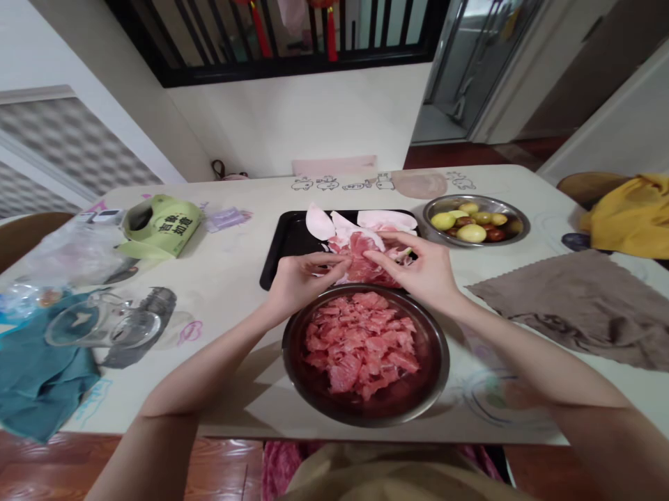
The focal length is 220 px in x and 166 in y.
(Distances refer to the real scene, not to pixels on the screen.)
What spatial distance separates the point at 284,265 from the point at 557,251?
1.871 ft

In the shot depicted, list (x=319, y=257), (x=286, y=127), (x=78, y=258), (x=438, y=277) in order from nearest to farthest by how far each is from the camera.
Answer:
(x=438, y=277) → (x=319, y=257) → (x=78, y=258) → (x=286, y=127)

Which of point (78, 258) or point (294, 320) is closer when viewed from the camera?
point (294, 320)

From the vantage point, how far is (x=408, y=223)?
487 mm

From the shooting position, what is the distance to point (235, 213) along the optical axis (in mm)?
582

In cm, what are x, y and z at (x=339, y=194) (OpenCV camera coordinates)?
(1.4, -22.3, 65.2)

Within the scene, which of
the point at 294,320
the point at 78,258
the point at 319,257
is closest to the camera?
the point at 319,257

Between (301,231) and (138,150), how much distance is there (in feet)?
2.594

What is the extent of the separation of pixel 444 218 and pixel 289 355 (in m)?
0.446

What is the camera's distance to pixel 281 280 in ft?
0.862

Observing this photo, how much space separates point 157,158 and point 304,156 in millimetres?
627

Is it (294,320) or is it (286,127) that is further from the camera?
(286,127)

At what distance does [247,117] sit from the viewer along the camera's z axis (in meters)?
0.914

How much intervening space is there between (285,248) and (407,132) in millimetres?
987

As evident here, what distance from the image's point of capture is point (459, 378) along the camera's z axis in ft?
1.075

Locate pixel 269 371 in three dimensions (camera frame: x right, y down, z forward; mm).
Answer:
(-102, 251, 338)

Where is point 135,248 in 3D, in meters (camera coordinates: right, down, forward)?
(-0.440, -0.005, 0.463)

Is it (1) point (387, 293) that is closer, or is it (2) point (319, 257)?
(2) point (319, 257)

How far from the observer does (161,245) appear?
0.476m

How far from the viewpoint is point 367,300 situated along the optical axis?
1.167 ft

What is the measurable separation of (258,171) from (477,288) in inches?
48.29

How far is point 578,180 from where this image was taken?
0.623m

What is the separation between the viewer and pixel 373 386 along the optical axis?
11.42 inches
